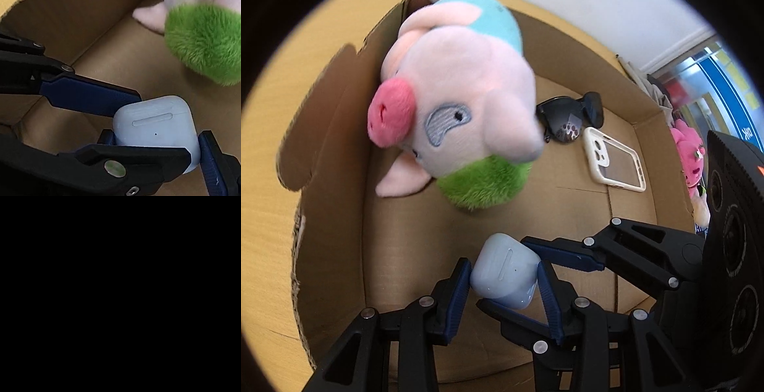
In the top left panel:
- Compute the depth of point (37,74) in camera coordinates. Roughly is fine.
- Approx. 11 cm.
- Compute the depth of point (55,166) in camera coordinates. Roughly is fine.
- Approx. 5 cm.
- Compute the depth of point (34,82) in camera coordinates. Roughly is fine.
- Approx. 11 cm.
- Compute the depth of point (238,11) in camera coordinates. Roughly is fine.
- Approx. 8 cm.
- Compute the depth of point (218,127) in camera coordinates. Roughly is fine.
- Approx. 13 cm.
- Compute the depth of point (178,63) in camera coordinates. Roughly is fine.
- Approx. 15 cm.
